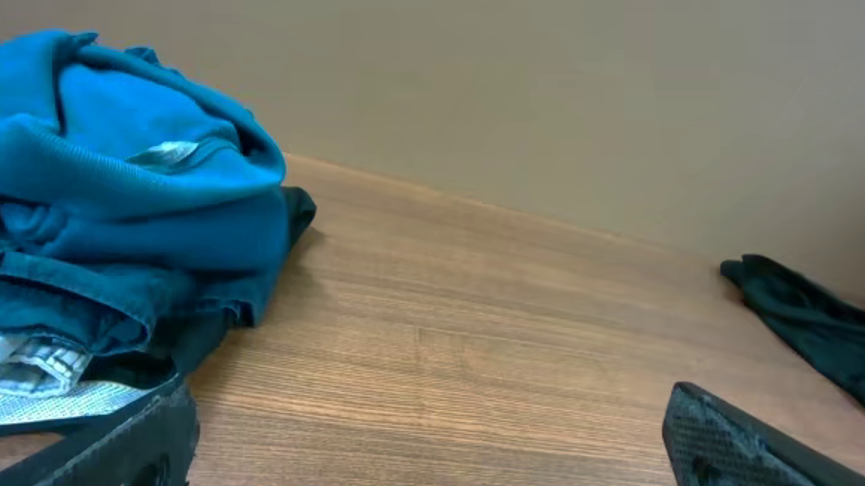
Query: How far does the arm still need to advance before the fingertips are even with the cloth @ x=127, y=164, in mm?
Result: The cloth @ x=127, y=164: 150 mm.
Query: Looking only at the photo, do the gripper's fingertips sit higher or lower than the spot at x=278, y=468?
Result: In the photo, the gripper's fingertips appear higher than the spot at x=278, y=468.
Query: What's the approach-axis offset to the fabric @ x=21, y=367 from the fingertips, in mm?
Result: Approx. 97 mm.
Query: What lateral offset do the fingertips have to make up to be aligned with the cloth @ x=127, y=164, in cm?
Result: Just about 14.6 cm left.
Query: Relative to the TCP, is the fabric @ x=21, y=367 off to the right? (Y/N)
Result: N
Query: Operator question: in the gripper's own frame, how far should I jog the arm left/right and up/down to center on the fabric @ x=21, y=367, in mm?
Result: The gripper should go 186 mm left and 77 mm down.
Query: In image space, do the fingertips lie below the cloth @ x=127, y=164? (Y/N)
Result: Y.
